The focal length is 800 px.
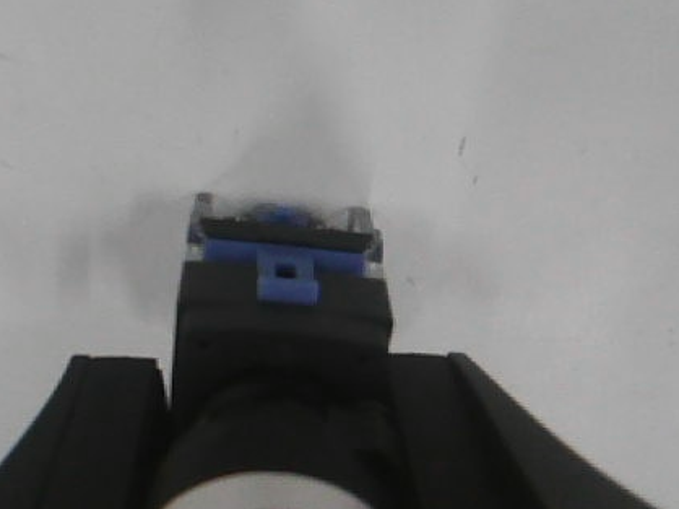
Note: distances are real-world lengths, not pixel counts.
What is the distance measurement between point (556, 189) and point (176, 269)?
0.069 meters

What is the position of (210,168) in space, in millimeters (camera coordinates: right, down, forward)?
(-22, -15, 135)

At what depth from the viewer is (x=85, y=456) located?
3.53 inches

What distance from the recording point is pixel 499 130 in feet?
0.457

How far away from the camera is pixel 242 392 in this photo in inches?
3.99

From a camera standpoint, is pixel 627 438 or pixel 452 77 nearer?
pixel 452 77

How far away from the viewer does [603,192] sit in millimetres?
148

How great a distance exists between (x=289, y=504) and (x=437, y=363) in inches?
1.70

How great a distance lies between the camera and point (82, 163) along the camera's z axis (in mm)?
132

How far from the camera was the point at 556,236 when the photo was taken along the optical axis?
0.496 ft

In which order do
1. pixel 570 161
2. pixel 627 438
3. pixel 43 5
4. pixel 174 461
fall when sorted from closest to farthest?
pixel 174 461
pixel 43 5
pixel 570 161
pixel 627 438

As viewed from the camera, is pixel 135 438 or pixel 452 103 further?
pixel 452 103

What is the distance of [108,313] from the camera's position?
0.146 m

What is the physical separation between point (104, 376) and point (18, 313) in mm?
49

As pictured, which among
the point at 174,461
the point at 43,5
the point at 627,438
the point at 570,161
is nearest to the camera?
the point at 174,461

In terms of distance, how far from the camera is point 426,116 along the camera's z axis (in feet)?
0.446

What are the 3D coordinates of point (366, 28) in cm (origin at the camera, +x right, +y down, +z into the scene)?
(0.4, -3.6, 12.7)

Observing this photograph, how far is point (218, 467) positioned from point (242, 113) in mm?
65

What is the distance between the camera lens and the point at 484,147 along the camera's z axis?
0.141m

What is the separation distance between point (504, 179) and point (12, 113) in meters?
0.085

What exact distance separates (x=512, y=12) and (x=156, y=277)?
7.6 centimetres

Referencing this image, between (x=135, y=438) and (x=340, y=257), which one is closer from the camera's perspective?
(x=135, y=438)

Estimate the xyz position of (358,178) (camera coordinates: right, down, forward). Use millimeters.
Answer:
(3, -13, 140)
